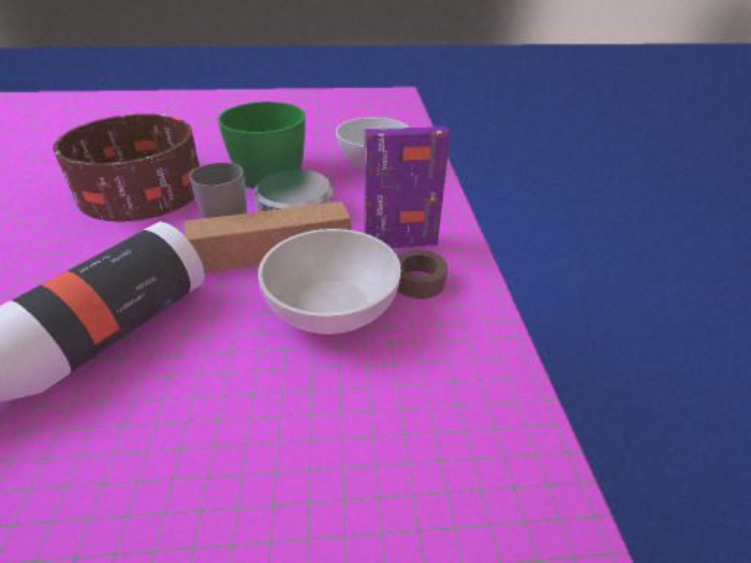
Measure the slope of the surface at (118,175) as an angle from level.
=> 90°
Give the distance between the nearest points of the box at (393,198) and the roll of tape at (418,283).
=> 0.03 m
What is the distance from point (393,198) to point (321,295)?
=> 0.12 m
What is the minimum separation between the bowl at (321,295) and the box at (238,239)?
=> 0.02 m
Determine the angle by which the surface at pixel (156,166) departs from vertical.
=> 0°
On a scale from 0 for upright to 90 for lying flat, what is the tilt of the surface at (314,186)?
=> 90°
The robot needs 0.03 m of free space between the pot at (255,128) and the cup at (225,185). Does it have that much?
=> Yes
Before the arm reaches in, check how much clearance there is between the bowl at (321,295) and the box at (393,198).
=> 0.03 m
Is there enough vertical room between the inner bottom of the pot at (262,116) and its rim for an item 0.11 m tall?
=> No
